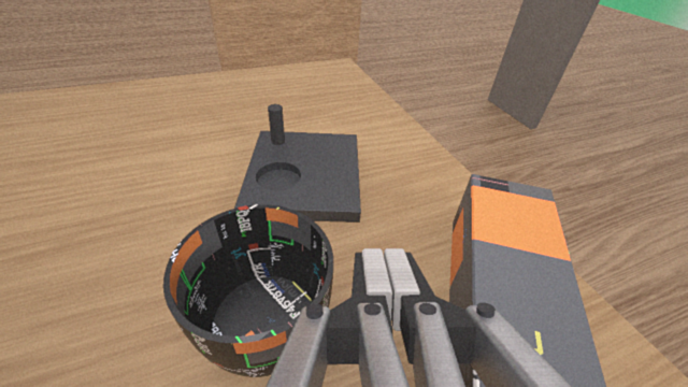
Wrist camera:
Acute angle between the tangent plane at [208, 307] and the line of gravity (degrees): 15 deg
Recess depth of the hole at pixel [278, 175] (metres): 0.007 m
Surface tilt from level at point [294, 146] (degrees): 0 deg
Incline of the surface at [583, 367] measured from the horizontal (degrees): 0 deg
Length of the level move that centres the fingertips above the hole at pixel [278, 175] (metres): 0.112 m
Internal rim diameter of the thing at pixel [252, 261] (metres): 0.056 m
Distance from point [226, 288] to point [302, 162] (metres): 0.104 m
